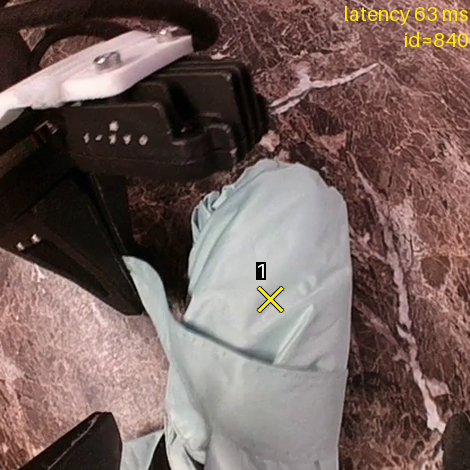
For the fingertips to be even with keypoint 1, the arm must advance 0.039 m.
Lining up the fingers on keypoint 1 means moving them 0.004 m left and 0.019 m up.
